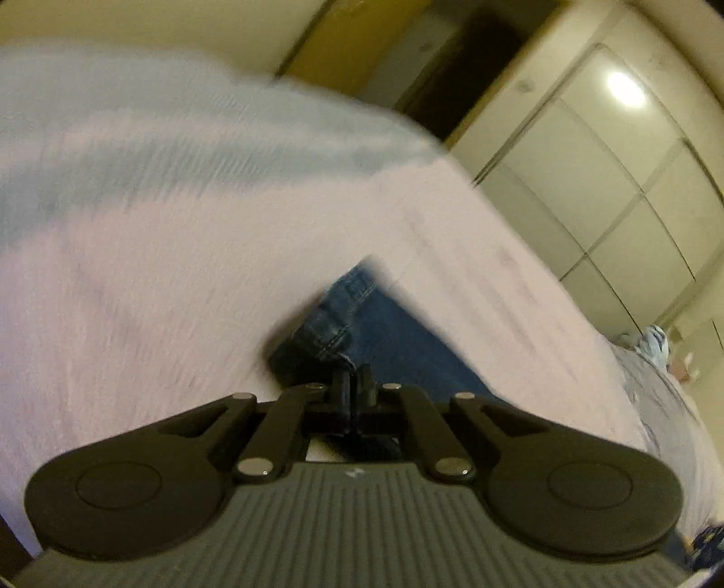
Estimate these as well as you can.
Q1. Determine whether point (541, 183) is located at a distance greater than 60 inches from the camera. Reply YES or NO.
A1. YES.

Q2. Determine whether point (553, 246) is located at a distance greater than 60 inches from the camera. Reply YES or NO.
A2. YES.

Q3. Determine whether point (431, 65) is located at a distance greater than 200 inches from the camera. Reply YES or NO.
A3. NO.

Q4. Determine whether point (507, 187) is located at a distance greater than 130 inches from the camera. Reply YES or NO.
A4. NO.

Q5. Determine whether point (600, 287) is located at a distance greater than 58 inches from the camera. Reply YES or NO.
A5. YES.

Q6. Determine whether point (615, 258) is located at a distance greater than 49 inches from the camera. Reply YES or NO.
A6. YES.

